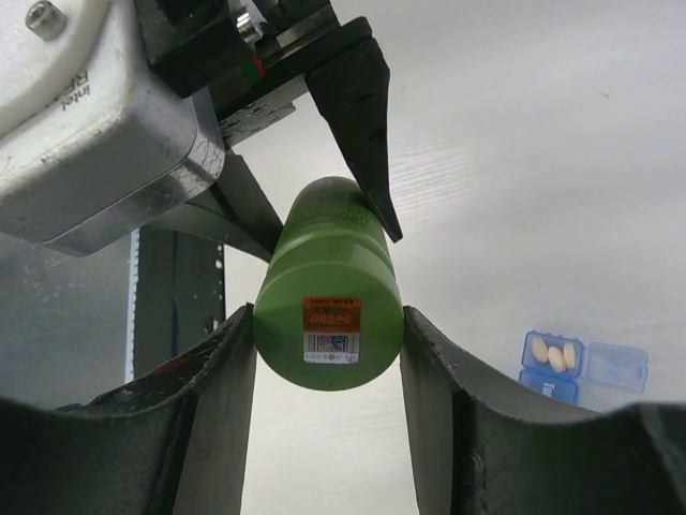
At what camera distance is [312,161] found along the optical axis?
43.8 cm

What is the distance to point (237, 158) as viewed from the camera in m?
0.212

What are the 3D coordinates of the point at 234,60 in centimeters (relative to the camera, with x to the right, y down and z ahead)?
(-1.8, -3.3, 6.9)

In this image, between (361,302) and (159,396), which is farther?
(361,302)

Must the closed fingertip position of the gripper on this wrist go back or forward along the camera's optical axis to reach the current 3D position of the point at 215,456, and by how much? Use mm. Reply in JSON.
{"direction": "back", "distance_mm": 57}

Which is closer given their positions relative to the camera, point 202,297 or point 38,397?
point 202,297

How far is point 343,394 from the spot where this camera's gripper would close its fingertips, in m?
0.241

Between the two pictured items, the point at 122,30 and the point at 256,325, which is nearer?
the point at 122,30

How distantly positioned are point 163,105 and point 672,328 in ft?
1.165

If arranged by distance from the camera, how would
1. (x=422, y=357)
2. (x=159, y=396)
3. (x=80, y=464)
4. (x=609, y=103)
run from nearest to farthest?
1. (x=80, y=464)
2. (x=159, y=396)
3. (x=422, y=357)
4. (x=609, y=103)

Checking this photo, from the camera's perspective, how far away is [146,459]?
59 millimetres

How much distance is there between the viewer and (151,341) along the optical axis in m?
0.453

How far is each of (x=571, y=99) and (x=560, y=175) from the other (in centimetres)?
7.0

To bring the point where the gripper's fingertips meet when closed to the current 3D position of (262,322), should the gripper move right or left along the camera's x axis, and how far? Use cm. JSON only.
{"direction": "left", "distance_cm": 2.2}

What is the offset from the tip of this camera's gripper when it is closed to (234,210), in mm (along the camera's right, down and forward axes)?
(-41, -41, 23)

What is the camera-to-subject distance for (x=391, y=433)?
34.7 centimetres

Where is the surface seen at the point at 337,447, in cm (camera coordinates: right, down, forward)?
(-0.5, 16.1, 36.1)

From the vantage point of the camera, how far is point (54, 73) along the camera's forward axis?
6.1 centimetres

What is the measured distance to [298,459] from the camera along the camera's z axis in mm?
370

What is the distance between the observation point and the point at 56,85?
62mm

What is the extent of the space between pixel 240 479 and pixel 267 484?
29.9 centimetres

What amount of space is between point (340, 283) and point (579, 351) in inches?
9.75

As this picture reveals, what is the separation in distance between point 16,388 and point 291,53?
595mm

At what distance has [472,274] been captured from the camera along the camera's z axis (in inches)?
13.90

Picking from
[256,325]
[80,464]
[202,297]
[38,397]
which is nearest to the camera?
[80,464]

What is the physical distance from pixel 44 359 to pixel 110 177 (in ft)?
1.844

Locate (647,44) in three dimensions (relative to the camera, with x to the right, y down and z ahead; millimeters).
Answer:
(252, -179, 344)
